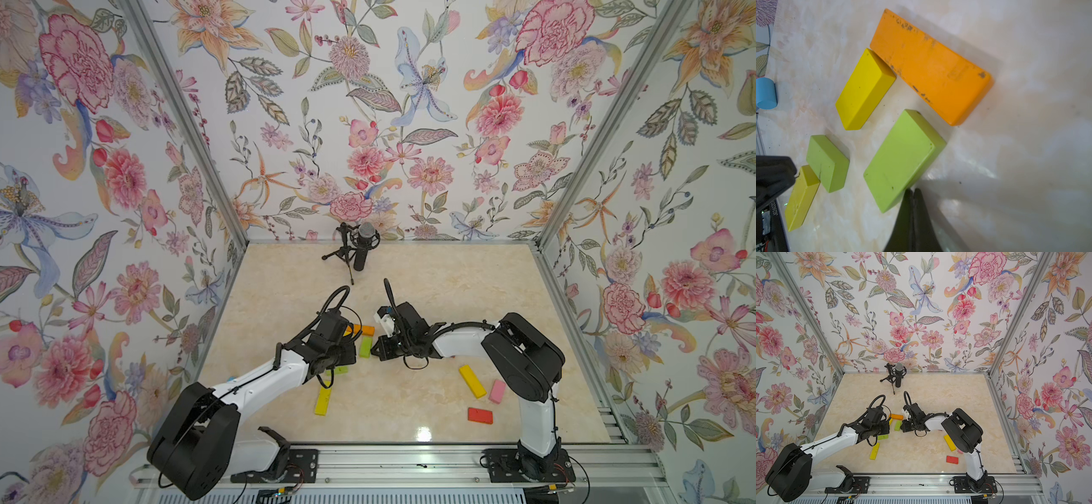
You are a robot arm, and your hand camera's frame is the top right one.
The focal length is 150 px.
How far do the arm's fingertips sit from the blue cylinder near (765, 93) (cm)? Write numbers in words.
thirty-seven centimetres
